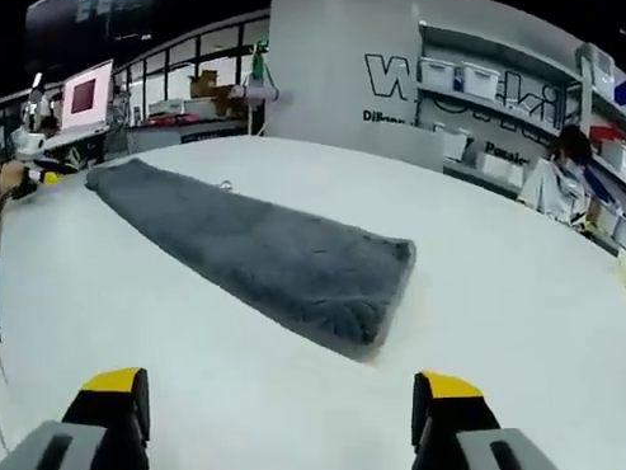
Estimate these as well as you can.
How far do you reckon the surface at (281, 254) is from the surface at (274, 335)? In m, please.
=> 0.095 meters
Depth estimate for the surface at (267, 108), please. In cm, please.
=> 296.3 centimeters
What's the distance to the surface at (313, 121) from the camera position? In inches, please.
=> 113.0 inches
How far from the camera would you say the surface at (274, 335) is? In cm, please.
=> 19.6 centimeters
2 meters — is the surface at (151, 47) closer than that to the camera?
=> nope
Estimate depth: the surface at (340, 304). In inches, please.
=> 8.3 inches
